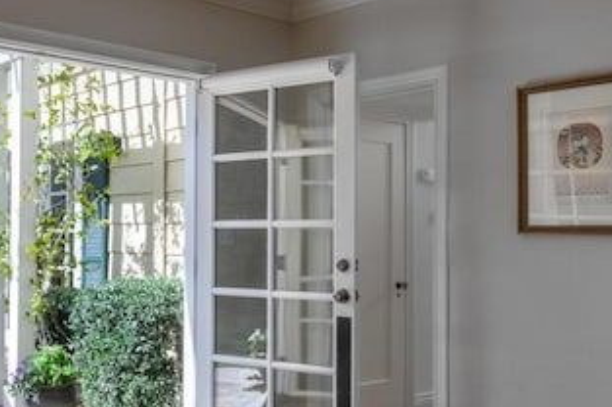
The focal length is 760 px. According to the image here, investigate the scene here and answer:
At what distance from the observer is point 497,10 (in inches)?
147

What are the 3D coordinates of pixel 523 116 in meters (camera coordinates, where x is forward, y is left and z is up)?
(3.58, -0.95, 0.38)

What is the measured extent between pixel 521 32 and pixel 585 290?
1184 millimetres

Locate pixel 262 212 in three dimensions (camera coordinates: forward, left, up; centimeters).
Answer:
(397, 23, -5)

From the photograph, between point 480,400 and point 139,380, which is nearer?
point 480,400

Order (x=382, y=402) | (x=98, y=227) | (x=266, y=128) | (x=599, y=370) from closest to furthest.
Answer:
(x=599, y=370) < (x=266, y=128) < (x=382, y=402) < (x=98, y=227)

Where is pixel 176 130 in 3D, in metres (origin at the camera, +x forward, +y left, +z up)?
(5.57, 0.96, 0.54)

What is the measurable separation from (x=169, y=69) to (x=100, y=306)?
1.67m

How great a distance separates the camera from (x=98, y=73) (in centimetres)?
582

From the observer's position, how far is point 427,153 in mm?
5445

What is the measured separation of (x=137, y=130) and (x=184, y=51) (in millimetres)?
1895

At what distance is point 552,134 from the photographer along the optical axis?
3.51 m

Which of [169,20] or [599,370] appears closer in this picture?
[599,370]

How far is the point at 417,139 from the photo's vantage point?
5398 millimetres

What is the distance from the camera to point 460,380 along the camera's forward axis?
148 inches

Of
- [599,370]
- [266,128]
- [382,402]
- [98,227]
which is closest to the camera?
[599,370]

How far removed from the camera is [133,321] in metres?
4.57

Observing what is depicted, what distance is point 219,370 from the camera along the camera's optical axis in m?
4.07

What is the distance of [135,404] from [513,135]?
8.66 ft

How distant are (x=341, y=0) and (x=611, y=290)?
6.91 ft

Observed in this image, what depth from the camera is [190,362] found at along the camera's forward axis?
13.7 feet

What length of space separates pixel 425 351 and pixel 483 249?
190 cm

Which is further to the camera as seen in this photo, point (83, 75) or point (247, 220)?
point (83, 75)
